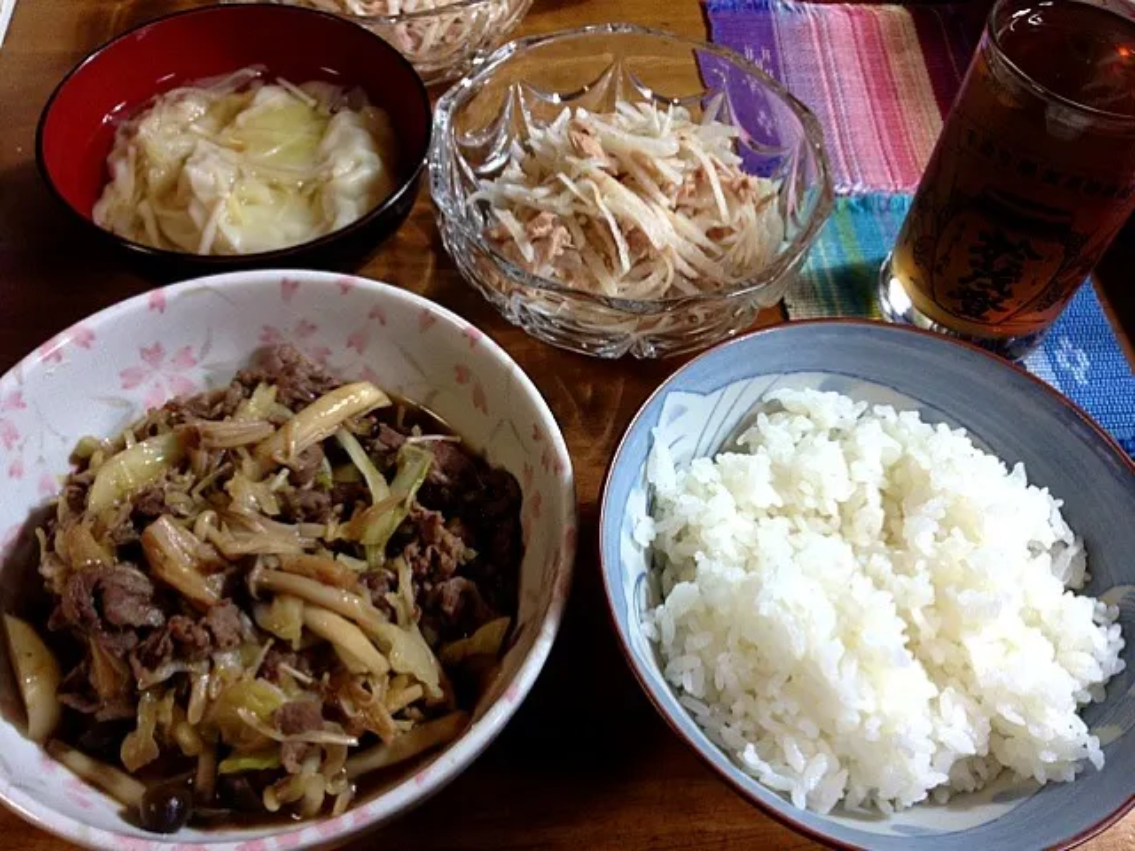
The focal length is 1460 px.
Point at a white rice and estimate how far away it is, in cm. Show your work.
Location: (875, 607)
Edge pixels: (655, 500), (1098, 741)
Apparent size = sqrt((1098 - 655)**2 + (741 - 500)**2) = 504 px
Physical size ~ 13.8 cm
Distance from the camera = focal length * physical size / apparent size = 1460 * 13.8 / 504 = 40.0 cm
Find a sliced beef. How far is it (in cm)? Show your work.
Location: (188, 639)
Edge pixels: (130, 662), (240, 617)
Apparent size = sqrt((240 - 130)**2 + (662 - 617)**2) = 119 px
Physical size ~ 3.1 cm
Distance from the camera = focal length * physical size / apparent size = 1460 * 3.1 / 119 = 38.0 cm
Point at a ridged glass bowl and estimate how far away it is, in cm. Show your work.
Location: (600, 87)
Edge pixels: (430, 155), (830, 201)
Apparent size = sqrt((830 - 430)**2 + (201 - 155)**2) = 403 px
Physical size ~ 14.3 cm
Distance from the camera = focal length * physical size / apparent size = 1460 * 14.3 / 403 = 51.8 cm
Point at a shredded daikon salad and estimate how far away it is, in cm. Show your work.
Location: (632, 204)
Edge pixels: (476, 194), (777, 215)
Apparent size = sqrt((777 - 476)**2 + (215 - 194)**2) = 302 px
Physical size ~ 10.2 cm
Distance from the camera = focal length * physical size / apparent size = 1460 * 10.2 / 302 = 49.3 cm
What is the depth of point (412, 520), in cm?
41.5
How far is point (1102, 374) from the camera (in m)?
0.502
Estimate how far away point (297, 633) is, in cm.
38.4
